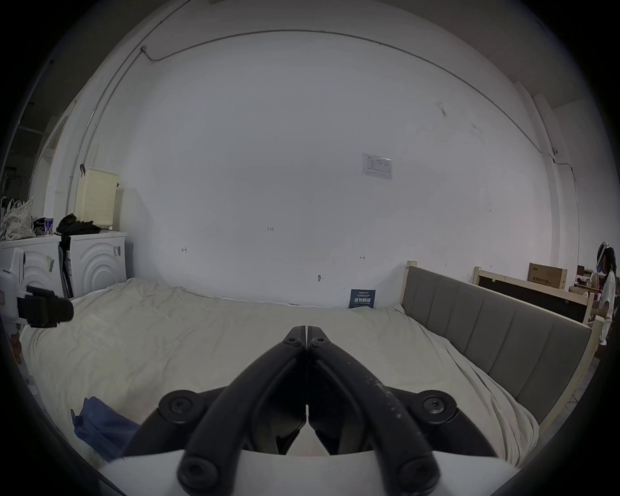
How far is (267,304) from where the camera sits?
42.02 inches

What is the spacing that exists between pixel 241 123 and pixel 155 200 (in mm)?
894

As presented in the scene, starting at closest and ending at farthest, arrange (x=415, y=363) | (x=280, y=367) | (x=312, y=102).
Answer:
(x=280, y=367) < (x=415, y=363) < (x=312, y=102)

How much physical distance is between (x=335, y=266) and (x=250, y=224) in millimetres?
606

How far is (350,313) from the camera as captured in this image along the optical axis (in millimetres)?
1033

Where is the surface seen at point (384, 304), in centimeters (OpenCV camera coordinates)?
(52.2, 39.4, 119.4)

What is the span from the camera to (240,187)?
1.10m

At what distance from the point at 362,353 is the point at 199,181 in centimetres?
140.1

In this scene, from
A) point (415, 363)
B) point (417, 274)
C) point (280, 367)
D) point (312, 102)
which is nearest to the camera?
point (280, 367)

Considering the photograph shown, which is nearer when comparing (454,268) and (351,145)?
(351,145)

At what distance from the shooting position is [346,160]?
111.9cm

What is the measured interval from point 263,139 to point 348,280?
1113 mm

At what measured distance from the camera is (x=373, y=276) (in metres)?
1.18

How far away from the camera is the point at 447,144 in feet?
3.71

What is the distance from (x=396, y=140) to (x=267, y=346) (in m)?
1.51

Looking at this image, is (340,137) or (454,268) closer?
(340,137)

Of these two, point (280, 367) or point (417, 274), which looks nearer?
point (280, 367)

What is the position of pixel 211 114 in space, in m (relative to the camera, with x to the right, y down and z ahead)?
(-0.770, -1.041, 1.041)

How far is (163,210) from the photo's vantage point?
1085 millimetres

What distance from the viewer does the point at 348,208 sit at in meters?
1.14

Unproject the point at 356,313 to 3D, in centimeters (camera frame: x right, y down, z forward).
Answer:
(28.1, 39.0, 104.4)

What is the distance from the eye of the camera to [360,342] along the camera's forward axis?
703mm

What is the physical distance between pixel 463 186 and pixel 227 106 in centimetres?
204.8
